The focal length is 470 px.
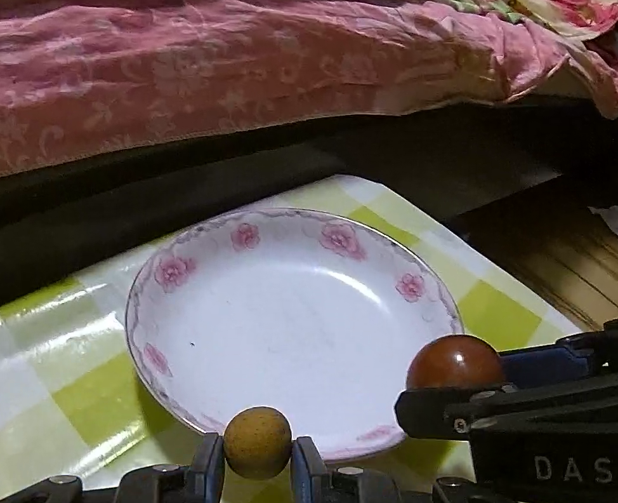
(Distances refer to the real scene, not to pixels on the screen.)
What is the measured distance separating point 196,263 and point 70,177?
0.103 meters

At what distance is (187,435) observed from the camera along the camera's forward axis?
0.697 feet

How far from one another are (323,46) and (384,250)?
0.179 m

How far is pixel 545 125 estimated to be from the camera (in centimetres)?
70.1

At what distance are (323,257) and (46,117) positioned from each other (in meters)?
0.198

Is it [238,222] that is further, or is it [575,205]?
[575,205]

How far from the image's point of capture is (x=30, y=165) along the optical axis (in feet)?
0.813

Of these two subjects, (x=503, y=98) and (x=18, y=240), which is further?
(x=503, y=98)

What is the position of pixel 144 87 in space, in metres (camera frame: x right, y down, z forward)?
(-0.102, -0.110, 0.280)

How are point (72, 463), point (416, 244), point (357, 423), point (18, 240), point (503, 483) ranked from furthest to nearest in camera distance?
point (416, 244)
point (18, 240)
point (357, 423)
point (72, 463)
point (503, 483)

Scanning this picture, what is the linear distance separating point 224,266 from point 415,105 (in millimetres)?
280

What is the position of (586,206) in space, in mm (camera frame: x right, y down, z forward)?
(799, -162, 1191)

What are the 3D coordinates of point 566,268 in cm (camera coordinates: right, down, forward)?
(55.1, 1.5, 90.1)

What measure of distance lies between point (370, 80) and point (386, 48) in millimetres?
37

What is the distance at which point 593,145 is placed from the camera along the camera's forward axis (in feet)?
3.123

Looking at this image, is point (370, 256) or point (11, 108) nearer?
point (11, 108)

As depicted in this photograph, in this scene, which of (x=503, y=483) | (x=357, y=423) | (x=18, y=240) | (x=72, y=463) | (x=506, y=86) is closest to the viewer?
(x=503, y=483)

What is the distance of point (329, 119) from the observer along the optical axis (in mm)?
403

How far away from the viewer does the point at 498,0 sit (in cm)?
73.5

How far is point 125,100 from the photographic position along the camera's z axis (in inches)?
10.79

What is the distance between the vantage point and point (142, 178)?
301mm

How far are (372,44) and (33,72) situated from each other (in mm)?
276

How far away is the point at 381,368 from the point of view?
0.835 feet
